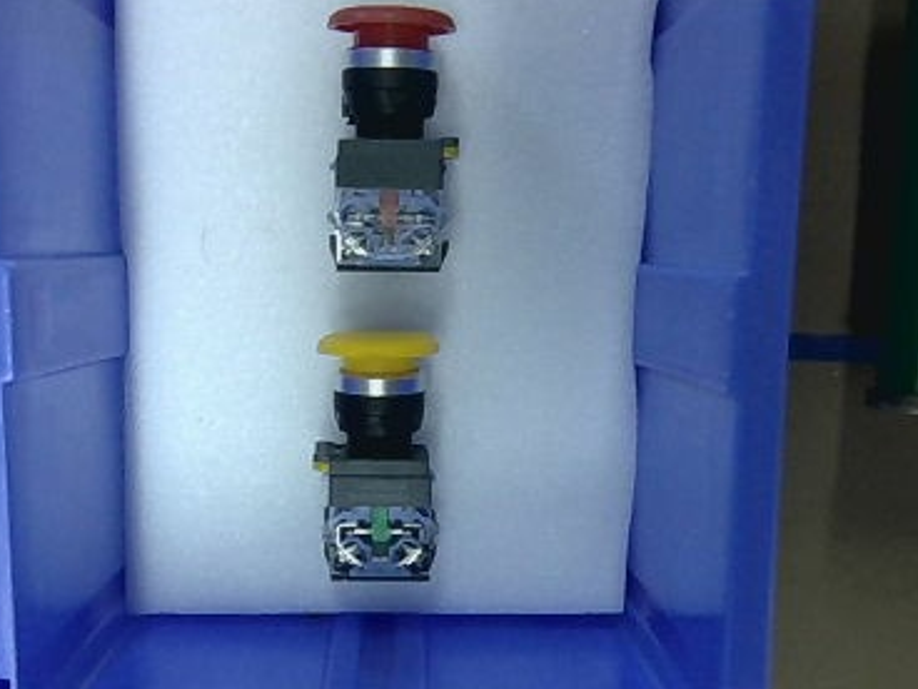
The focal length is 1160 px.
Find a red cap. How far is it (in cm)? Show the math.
Location: (402, 26)
Endpoints: (330, 27), (455, 27)
Apparent size = 455 − 330 = 125 px
True size ≈ 3.7 cm
Distance = focal length × true size ÷ apparent size = 1160 × 3.7 ÷ 125 = 34.3 cm
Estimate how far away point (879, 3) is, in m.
0.394
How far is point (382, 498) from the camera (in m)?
0.363
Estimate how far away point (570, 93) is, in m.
0.373
